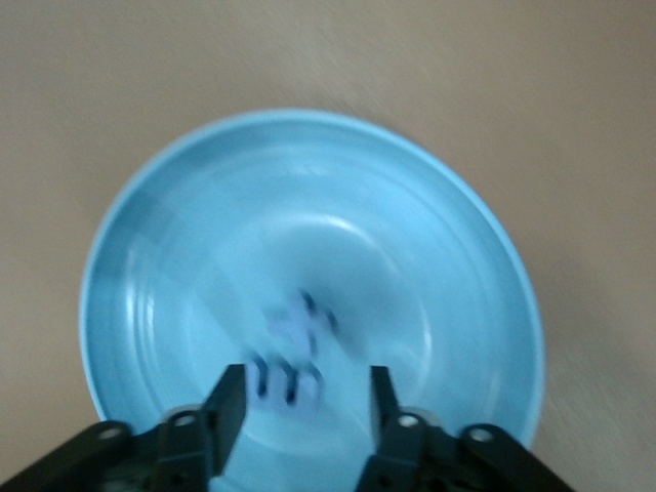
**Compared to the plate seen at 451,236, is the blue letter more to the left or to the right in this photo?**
Left.

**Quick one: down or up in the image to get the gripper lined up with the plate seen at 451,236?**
Up.

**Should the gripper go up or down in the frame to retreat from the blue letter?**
Down.

